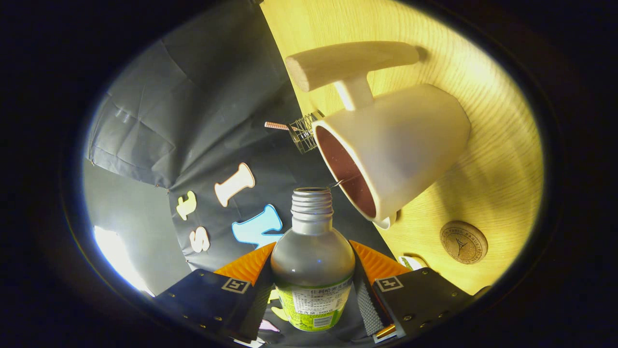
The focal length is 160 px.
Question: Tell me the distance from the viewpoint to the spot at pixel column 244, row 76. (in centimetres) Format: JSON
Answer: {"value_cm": 52.5}

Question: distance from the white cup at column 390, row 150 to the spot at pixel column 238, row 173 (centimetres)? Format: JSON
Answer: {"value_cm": 82.8}

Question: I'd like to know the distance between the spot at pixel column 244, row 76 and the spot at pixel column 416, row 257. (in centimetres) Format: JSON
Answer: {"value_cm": 96.5}

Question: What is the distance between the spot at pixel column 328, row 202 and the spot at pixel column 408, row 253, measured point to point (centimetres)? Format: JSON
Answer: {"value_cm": 37.9}

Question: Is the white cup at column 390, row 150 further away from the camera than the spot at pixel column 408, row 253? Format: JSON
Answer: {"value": false}

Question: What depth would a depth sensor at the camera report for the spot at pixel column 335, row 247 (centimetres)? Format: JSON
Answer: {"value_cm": 9.8}

